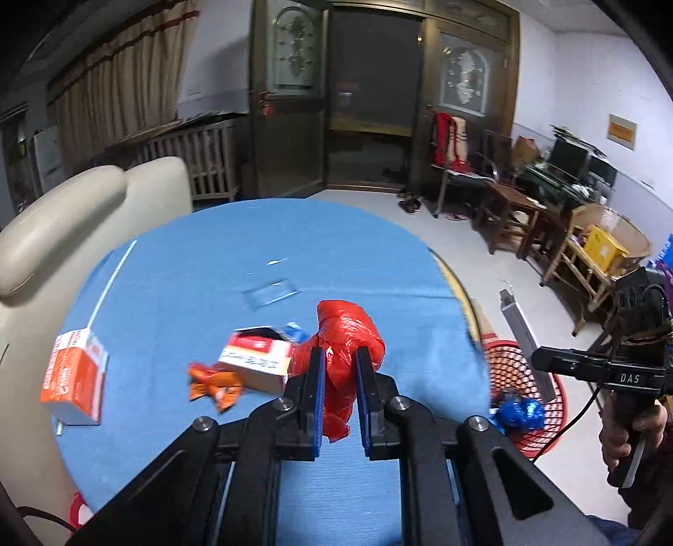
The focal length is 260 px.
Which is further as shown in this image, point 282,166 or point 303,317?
point 282,166

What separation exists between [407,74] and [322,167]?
1.378 meters

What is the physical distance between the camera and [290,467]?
0.728 feet

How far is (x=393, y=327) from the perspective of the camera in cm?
38.2

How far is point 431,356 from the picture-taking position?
1.118 ft

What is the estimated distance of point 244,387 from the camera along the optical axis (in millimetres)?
293

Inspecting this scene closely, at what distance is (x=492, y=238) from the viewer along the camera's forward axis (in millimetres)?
1729

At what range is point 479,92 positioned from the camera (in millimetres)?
1810

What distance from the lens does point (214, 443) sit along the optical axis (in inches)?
2.43

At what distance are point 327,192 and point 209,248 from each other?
222.6cm

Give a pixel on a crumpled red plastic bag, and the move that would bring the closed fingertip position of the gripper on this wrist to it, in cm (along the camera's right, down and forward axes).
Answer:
(347, 332), offset (0.7, -1.0, 1.1)

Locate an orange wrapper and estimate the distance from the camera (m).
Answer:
(215,384), 0.271 m

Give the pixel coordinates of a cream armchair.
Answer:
[55,235]

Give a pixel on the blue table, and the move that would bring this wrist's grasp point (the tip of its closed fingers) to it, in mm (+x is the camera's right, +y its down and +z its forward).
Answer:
(210, 261), offset (-263, -93, 369)

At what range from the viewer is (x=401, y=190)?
255.1 cm

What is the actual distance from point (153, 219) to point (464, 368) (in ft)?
3.069

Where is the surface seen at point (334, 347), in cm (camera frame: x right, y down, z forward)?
(-0.1, 3.1, 13.4)

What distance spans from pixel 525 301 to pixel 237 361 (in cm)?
172.5

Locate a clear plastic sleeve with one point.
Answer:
[271,292]

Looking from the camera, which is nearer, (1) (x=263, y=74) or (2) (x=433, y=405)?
(2) (x=433, y=405)

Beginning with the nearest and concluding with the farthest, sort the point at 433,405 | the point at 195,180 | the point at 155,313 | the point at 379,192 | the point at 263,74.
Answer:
the point at 433,405, the point at 155,313, the point at 263,74, the point at 195,180, the point at 379,192

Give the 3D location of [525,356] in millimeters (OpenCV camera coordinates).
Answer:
(177, 63, 187)
